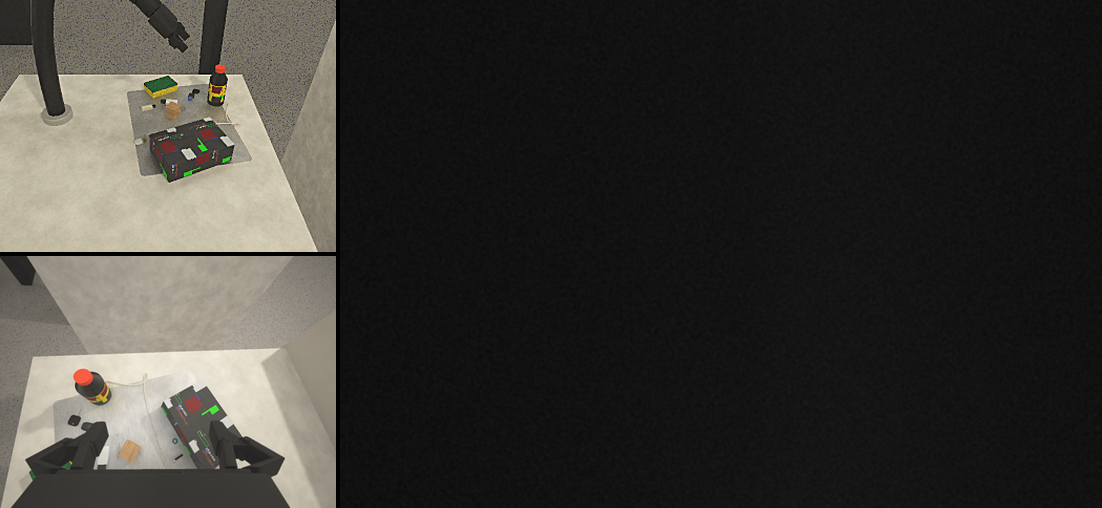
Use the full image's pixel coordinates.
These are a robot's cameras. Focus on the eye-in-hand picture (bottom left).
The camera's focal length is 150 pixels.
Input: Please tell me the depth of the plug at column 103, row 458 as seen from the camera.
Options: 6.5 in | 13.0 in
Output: 13.0 in
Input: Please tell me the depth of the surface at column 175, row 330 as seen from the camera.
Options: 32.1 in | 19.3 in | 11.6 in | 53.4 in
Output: 32.1 in
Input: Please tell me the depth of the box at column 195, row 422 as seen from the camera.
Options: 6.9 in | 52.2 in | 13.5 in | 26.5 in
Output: 13.5 in
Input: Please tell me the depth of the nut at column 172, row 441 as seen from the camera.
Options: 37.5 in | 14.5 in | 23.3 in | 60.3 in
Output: 14.5 in
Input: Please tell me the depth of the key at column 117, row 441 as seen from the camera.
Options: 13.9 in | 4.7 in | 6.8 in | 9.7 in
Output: 13.9 in
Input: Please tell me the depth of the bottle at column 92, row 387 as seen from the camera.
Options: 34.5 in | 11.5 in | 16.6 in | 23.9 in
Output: 11.5 in
